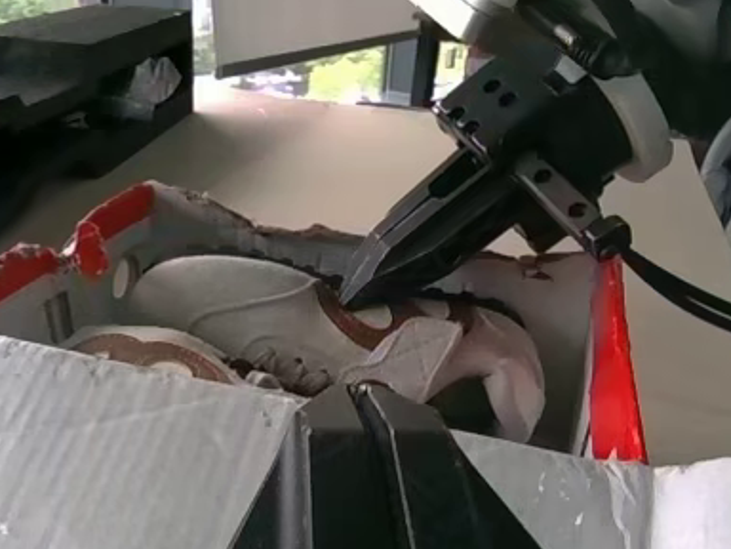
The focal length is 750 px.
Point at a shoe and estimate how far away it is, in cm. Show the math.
Position in the image: (267, 315)
Edges: (127, 293), (544, 383)
Span in pixels = sqrt((544 - 127)^2 + (383 - 293)^2) = 427 px
Real span: about 14.3 cm
Distance from the camera = focal length * real span / span in pixels = 750 * 14.3 / 427 = 25.1 cm
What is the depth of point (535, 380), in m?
0.234
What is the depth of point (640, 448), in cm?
15.3
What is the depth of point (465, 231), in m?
0.237
